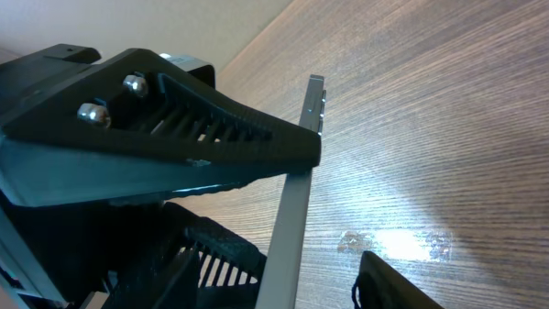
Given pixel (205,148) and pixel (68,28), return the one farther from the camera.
I'd go with pixel (68,28).
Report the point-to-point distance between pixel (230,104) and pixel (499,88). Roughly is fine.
approx 176 millimetres
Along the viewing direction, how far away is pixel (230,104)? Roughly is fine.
About 96 millimetres from the camera.
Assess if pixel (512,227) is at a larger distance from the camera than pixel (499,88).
no
